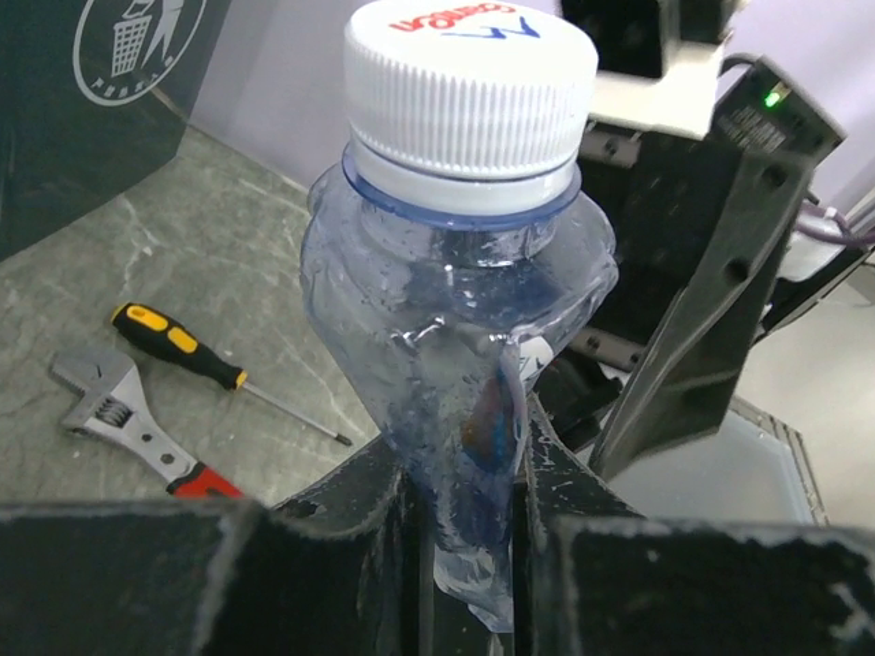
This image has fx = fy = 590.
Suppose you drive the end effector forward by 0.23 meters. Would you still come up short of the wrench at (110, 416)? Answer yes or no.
no

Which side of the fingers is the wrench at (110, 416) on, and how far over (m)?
0.260 meters left

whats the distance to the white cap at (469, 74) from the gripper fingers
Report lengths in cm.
around 9.6 centimeters

